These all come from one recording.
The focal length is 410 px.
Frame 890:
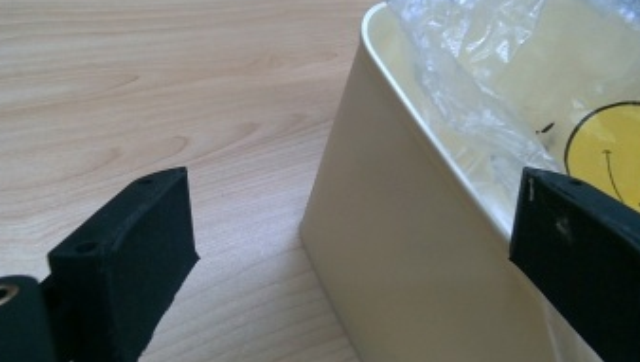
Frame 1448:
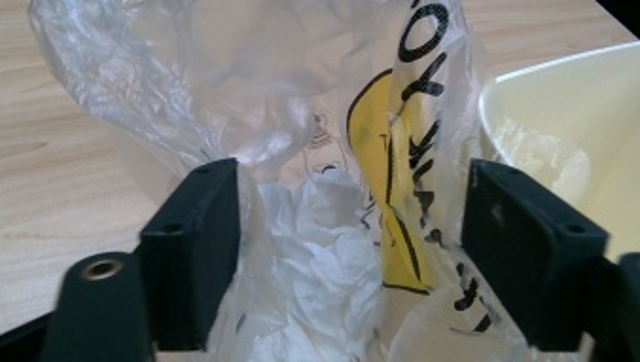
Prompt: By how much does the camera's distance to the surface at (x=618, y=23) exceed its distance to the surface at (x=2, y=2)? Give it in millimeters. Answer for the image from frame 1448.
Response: Looks like 204 millimeters.

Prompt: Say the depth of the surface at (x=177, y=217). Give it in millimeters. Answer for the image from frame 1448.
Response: About 74 millimeters from the camera.

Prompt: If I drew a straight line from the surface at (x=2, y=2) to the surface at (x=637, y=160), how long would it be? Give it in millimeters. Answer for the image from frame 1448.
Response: Looks like 445 millimeters.

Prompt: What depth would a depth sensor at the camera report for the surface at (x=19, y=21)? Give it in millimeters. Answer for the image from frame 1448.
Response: The surface at (x=19, y=21) sits about 296 millimeters away.

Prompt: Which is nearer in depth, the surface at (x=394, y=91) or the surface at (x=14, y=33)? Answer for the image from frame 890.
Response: I'd say the surface at (x=394, y=91).

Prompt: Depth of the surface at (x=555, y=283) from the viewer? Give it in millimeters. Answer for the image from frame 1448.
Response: About 72 millimeters from the camera.

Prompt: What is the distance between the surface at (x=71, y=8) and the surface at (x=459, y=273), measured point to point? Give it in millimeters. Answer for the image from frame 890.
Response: Around 335 millimeters.

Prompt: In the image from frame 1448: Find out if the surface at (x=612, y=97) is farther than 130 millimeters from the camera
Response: Yes.

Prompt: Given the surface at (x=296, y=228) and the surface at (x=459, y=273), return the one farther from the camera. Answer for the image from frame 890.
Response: The surface at (x=296, y=228) is further away.

